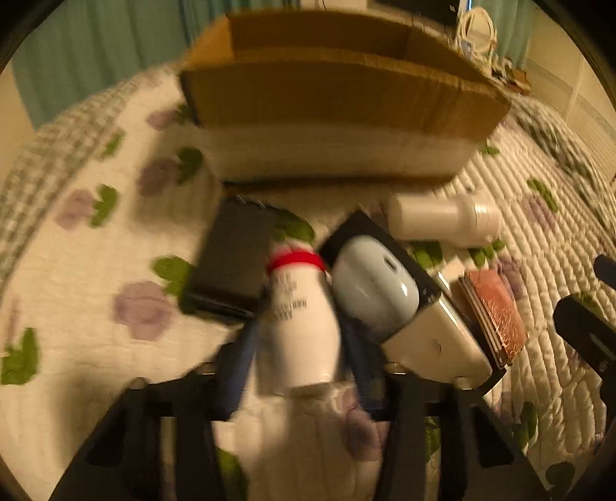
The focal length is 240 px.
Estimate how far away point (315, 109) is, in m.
0.10
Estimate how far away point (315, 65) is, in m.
0.08
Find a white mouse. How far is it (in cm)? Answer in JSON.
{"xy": [375, 289], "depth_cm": 10.2}
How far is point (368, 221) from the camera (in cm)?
14.6
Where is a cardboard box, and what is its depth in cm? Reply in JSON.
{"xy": [292, 94], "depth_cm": 9.0}
